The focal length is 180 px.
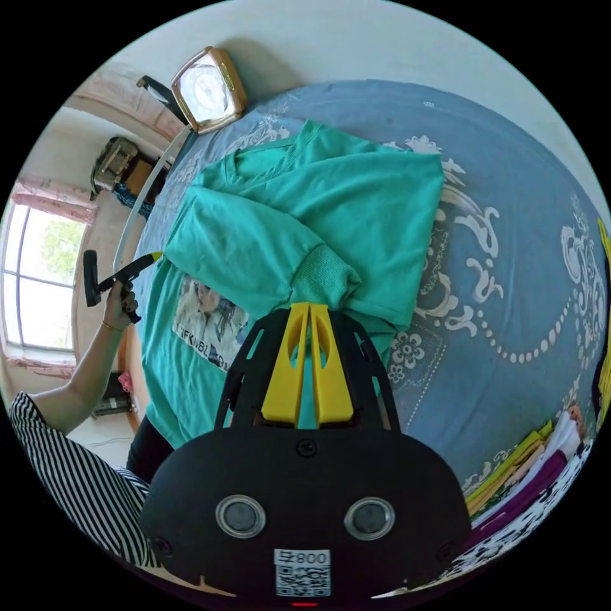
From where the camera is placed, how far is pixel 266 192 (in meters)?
0.25

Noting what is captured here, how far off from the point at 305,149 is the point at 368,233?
0.628 ft

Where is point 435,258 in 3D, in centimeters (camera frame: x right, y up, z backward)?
(14.6, 5.8, -16.6)

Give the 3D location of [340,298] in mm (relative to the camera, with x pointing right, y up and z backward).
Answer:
(35, 12, -183)

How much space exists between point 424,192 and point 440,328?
0.16m

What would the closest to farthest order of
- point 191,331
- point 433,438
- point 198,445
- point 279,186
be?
1. point 198,445
2. point 433,438
3. point 279,186
4. point 191,331

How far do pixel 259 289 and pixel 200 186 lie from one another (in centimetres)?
36.8

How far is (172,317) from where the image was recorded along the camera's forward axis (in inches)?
14.06

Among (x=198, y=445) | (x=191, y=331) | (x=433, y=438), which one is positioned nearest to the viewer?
(x=198, y=445)

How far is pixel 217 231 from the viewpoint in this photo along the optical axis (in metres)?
0.28

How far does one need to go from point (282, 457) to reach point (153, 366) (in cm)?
57.7

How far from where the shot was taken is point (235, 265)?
0.855 ft

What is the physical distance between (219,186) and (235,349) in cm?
35.6

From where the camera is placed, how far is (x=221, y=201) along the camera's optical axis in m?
0.28

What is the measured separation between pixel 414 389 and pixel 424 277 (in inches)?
4.89

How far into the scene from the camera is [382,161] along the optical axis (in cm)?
16.8

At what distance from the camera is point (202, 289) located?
316 millimetres

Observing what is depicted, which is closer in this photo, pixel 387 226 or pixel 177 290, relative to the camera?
pixel 387 226

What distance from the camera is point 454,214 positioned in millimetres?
155

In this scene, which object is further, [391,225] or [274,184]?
[274,184]

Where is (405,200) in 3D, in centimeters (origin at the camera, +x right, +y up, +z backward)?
(11.7, 13.0, -16.9)

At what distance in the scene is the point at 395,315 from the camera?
6.40 inches

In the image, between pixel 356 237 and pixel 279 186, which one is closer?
pixel 356 237
